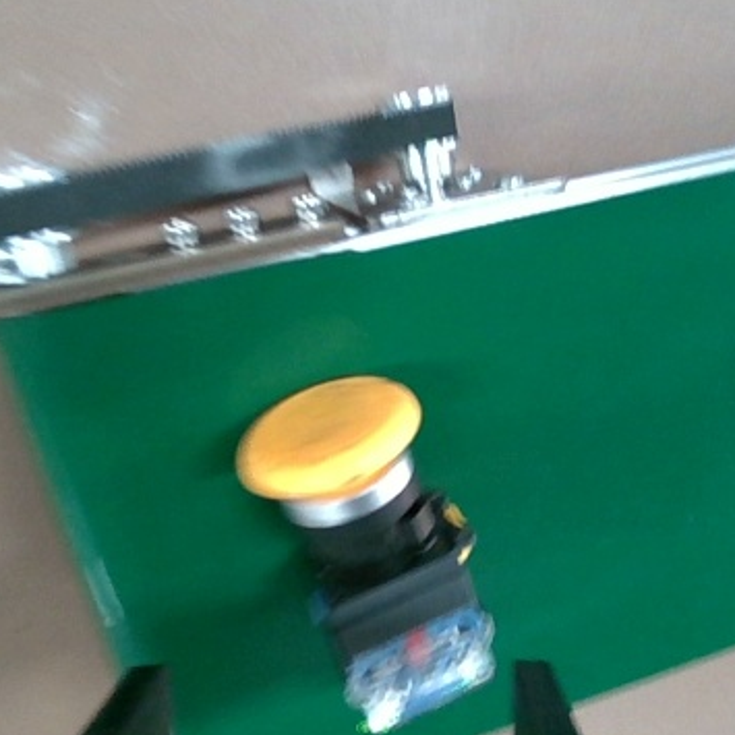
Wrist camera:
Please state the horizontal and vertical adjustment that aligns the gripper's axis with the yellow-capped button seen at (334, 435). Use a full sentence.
The gripper should go 0.3 cm to the left and 5.1 cm up.
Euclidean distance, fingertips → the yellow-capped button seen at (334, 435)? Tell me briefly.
I estimate 5.6 cm.
